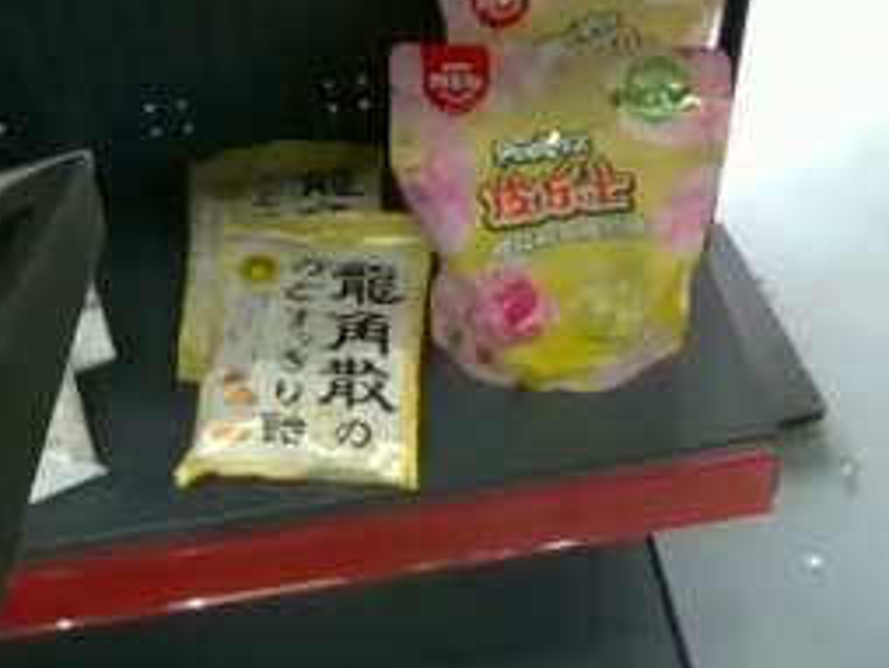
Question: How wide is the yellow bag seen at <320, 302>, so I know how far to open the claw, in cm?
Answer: 11.8 centimetres.

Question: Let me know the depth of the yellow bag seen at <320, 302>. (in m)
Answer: 0.695 metres.

